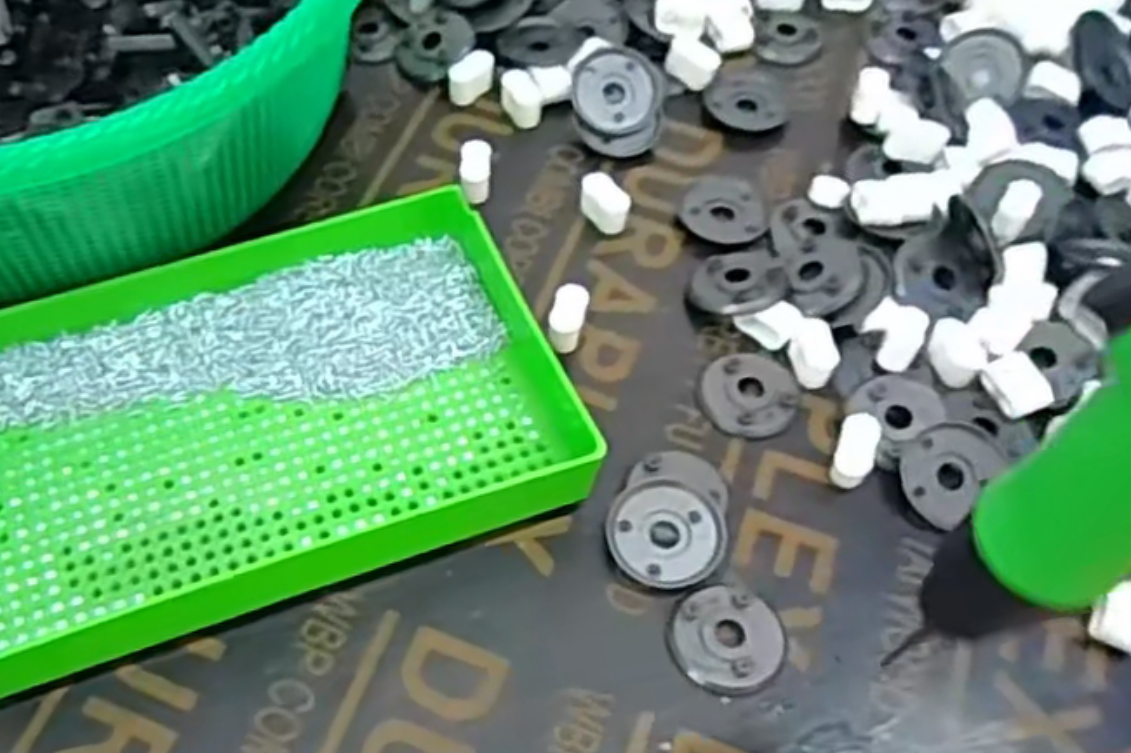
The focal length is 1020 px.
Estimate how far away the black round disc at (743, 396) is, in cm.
42.2
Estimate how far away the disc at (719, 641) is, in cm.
36.9
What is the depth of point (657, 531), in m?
0.38
